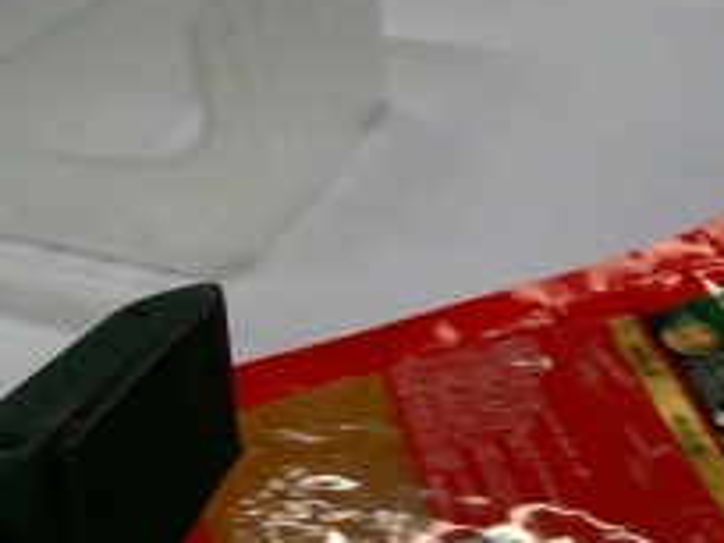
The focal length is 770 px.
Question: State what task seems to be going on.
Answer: The gripper seems to be picking up or handling a red packet.

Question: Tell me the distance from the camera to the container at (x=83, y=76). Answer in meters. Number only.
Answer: 0.297

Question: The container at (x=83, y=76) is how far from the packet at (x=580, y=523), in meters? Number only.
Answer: 0.235

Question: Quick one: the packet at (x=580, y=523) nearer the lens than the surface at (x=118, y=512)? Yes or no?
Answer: No.

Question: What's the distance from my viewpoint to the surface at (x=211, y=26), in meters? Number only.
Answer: 0.212

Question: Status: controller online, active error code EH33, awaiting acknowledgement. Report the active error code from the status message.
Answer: EH33

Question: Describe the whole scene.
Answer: A shiny red packet with a brownish panel and printed text lies on a white surface. A pale, translucent-looking object with rounded edges stands at the upper left. A black gripper finger reaches in from the lower left, next to the packet.

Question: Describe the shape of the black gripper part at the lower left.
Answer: Blocky, with a tapered tip

